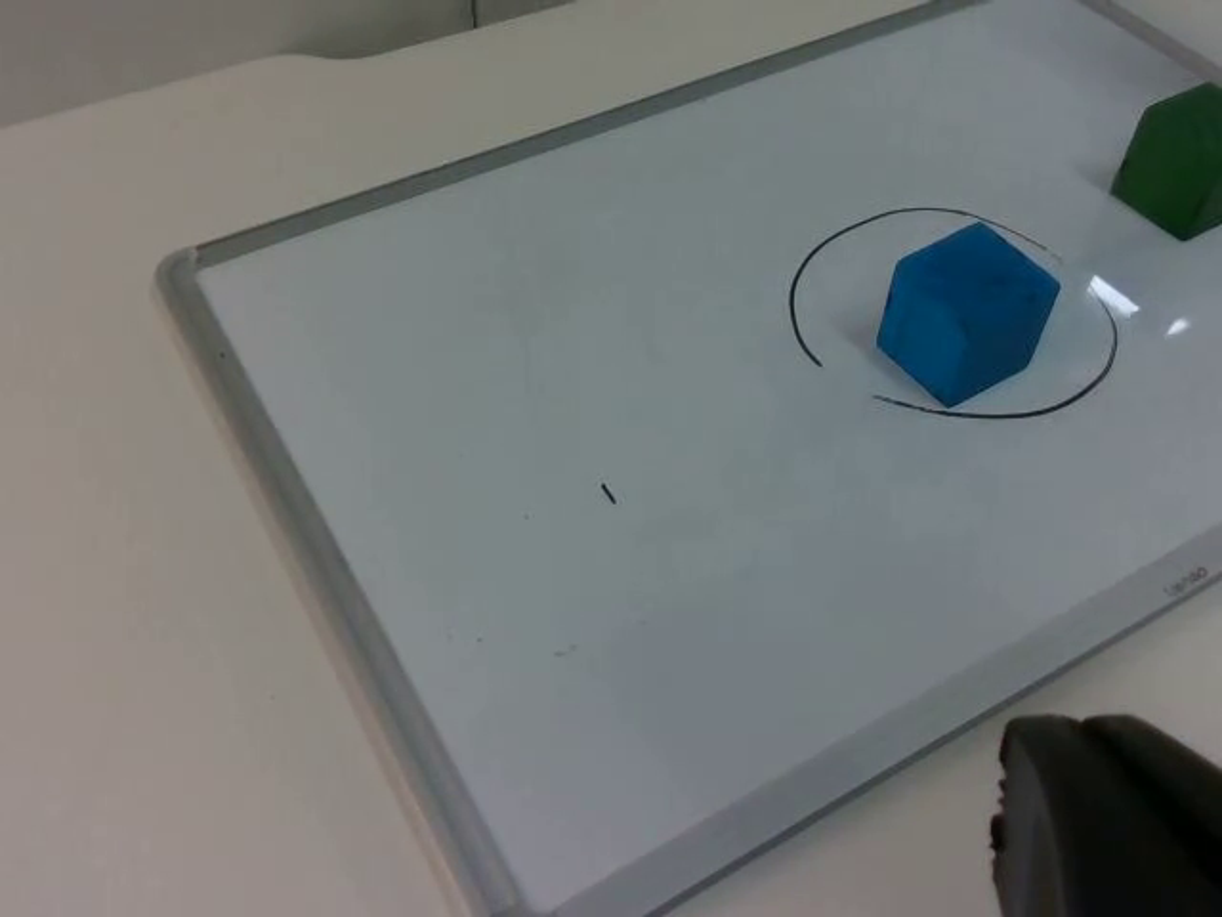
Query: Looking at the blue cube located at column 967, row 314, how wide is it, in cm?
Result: 7.5 cm.
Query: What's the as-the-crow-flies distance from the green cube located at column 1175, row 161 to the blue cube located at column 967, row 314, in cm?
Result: 17.7 cm.
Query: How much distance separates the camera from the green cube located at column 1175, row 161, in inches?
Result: 22.3 in.
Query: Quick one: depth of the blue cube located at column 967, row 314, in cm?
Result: 47.6 cm.
